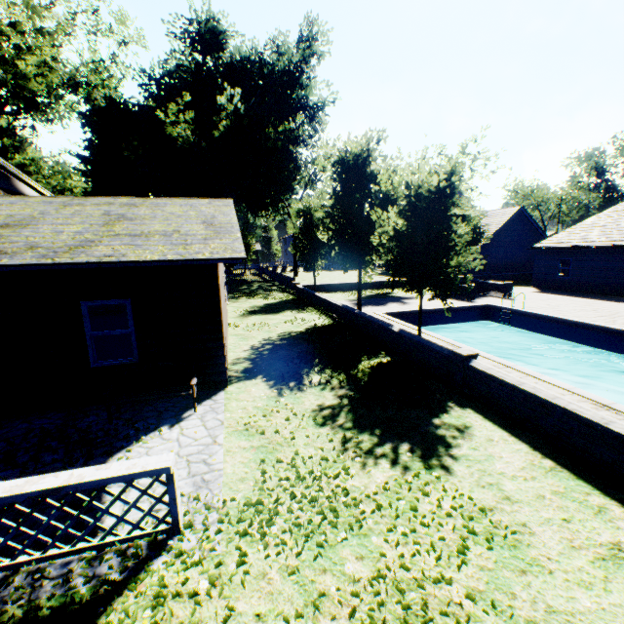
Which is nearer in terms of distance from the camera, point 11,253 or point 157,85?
point 11,253

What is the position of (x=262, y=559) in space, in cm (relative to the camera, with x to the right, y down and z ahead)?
(-58, 293, 370)

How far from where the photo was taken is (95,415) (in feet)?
23.5

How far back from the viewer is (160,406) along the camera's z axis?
7531mm

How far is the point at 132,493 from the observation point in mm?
4766

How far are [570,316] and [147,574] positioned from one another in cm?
1960

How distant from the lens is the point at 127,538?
155 inches

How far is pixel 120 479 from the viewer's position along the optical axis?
3611mm

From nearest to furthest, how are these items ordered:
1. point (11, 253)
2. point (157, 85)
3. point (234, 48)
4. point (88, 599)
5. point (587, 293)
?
1. point (88, 599)
2. point (11, 253)
3. point (587, 293)
4. point (234, 48)
5. point (157, 85)

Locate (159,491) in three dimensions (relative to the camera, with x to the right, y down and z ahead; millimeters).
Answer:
(-2342, 2761, 4789)

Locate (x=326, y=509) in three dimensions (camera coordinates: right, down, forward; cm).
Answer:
(20, 277, 438)

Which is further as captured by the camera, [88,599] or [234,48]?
[234,48]

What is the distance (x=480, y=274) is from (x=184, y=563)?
36.8 meters

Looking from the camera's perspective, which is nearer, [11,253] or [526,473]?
[526,473]

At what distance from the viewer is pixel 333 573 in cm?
350

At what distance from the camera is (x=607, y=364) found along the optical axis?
44.7 feet

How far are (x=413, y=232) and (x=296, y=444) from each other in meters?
7.60

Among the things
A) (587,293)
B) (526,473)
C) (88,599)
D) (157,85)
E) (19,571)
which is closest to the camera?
(88,599)

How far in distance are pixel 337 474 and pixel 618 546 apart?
11.5 feet

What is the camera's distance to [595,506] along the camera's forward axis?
4309mm

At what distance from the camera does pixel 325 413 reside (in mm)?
6965

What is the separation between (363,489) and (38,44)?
3336 centimetres

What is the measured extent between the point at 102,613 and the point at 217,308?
5803mm
